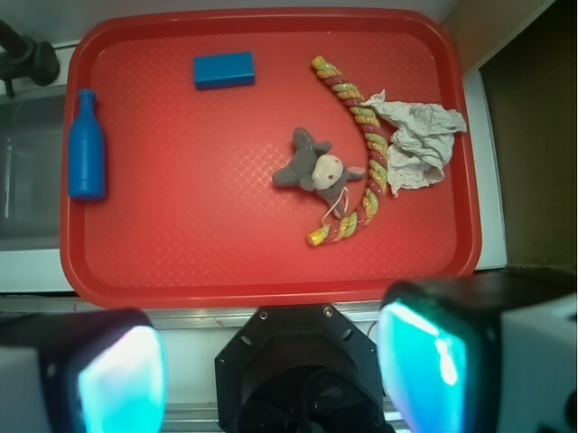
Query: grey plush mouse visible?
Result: Yes.
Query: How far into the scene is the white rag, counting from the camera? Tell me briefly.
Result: 11.3 inches from the camera.
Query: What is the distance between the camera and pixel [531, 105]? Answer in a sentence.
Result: I'd estimate 10.0 inches.
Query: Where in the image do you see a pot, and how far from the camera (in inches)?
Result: I can't tell, because I don't see any pot.
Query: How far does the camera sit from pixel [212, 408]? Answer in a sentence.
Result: Its depth is about 11.1 inches.
